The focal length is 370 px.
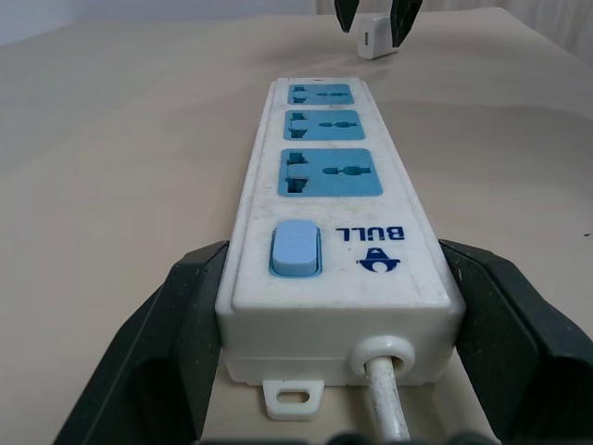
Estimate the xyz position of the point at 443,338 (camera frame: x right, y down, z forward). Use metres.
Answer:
(0.034, 0.027, 0.084)

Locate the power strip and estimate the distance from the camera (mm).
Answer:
(335, 218), 104 mm

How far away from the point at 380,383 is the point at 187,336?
44 millimetres

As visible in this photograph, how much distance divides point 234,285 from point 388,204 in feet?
0.17

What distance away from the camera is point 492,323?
0.07 metres

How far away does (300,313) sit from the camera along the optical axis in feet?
0.26

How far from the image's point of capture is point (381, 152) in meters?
0.14

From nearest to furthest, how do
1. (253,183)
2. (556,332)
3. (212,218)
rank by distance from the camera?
(556,332) < (253,183) < (212,218)

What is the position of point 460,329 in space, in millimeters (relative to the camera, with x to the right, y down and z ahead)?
(37, 24, 82)

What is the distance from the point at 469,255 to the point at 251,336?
0.174 feet

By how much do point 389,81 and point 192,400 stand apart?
1.000ft

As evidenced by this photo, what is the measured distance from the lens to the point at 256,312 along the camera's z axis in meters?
0.08

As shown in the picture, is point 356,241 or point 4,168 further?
point 4,168

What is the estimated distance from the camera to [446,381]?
9.8cm

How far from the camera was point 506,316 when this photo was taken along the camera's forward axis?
0.217ft

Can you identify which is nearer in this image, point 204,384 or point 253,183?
point 204,384

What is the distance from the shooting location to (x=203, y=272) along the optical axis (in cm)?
8.0

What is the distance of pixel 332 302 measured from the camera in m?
0.08
